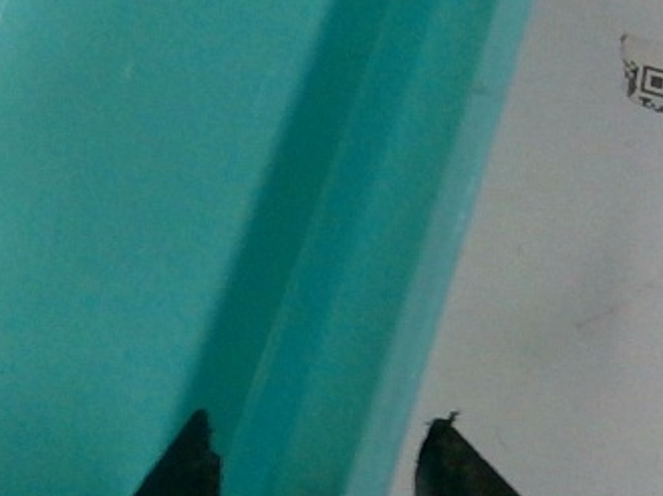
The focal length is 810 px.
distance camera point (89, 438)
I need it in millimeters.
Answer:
About 165 mm.
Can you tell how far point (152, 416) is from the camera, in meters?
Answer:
About 0.168 m.
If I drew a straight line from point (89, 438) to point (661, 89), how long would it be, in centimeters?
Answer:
About 15.5 cm.
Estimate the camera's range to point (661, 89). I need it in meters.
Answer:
About 0.201 m.
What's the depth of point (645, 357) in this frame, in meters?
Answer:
About 0.180 m.
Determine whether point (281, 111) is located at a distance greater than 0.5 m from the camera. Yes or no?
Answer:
No.
